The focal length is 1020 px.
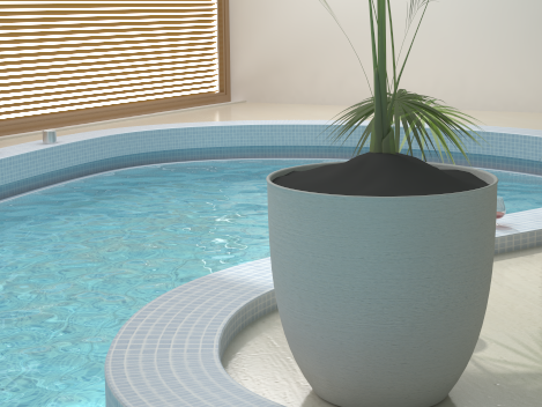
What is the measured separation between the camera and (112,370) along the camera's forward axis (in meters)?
3.05

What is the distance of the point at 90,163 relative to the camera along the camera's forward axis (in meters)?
8.95

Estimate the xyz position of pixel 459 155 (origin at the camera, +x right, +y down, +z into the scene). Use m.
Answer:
(1.67, -0.43, 9.20)

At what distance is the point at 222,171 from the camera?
902cm

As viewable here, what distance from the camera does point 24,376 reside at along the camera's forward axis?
3972 mm

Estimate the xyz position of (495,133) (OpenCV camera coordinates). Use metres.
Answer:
(1.90, -0.60, 8.82)

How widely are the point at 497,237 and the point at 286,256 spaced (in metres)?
2.17

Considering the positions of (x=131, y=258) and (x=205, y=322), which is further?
(x=131, y=258)

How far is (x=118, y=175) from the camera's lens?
29.2 ft

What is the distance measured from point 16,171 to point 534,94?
19.3 feet

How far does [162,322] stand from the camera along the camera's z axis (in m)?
3.52

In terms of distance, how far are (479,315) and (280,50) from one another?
9.94 metres

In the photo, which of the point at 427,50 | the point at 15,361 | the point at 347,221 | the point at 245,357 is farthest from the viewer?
the point at 427,50

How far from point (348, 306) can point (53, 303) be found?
254cm

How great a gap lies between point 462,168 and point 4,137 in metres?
6.95

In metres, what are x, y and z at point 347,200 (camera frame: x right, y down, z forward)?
(0.20, -0.01, 2.70)

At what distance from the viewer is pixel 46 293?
203 inches

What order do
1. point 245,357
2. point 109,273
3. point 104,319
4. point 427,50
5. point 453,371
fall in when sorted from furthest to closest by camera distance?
point 427,50 → point 109,273 → point 104,319 → point 245,357 → point 453,371

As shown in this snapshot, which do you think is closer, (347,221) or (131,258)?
(347,221)

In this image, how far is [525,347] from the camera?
138 inches

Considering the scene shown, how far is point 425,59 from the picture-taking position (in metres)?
11.6

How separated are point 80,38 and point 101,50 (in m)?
0.36

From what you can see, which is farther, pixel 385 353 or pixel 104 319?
pixel 104 319
